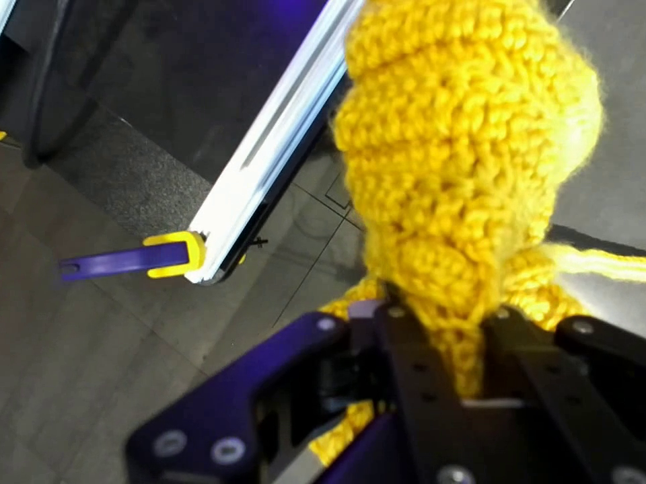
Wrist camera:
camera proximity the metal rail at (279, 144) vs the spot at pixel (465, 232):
The spot at pixel (465, 232).
